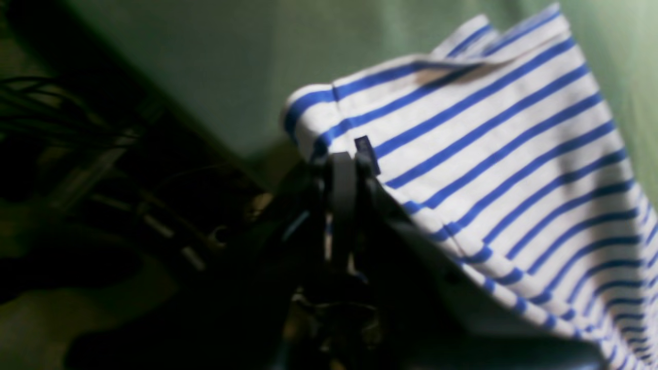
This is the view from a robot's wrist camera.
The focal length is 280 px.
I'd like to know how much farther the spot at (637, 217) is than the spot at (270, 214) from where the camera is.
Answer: Roughly 4.4 inches.
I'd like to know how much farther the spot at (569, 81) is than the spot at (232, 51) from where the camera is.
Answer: Roughly 1.2 inches.
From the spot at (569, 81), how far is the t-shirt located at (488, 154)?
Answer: Roughly 3.2 inches.
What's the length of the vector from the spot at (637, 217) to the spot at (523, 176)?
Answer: Roughly 3.7 inches.
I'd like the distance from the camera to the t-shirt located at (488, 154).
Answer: Roughly 7.0 inches.
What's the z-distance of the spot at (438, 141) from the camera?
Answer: Roughly 6.7 inches.
